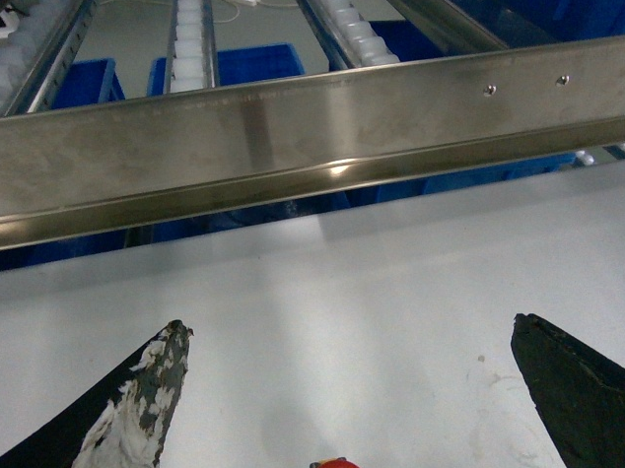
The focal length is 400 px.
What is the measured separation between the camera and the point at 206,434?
283mm

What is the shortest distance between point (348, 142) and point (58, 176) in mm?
185

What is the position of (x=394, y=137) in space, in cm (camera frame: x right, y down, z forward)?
(5.8, -6.9, 28.2)

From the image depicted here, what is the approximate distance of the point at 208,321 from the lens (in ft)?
1.088

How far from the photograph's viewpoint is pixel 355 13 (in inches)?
15.44

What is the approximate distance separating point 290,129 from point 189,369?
7.82 inches

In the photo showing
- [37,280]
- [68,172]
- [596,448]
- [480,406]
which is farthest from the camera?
[37,280]

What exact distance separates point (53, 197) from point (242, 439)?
20.8 cm

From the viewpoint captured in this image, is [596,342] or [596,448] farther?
[596,342]

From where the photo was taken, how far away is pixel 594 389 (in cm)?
7.4

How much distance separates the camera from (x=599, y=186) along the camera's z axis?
41.9 centimetres

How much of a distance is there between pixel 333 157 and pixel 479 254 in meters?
0.182

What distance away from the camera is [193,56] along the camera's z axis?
0.336 meters

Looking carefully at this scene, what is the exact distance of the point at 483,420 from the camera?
28.9 cm

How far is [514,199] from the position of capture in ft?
1.336

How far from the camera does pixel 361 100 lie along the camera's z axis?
25.2 cm

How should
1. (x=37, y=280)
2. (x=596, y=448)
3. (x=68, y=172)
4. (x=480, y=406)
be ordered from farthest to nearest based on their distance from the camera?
(x=37, y=280)
(x=480, y=406)
(x=68, y=172)
(x=596, y=448)

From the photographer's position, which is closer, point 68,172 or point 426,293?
point 68,172

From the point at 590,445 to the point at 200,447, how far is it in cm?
26.5

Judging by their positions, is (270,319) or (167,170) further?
(270,319)

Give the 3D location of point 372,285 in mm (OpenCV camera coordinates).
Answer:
(53, 46, 352)

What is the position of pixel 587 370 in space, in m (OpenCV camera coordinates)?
(0.053, 0.027, 0.075)

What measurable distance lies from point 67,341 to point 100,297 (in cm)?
4.2
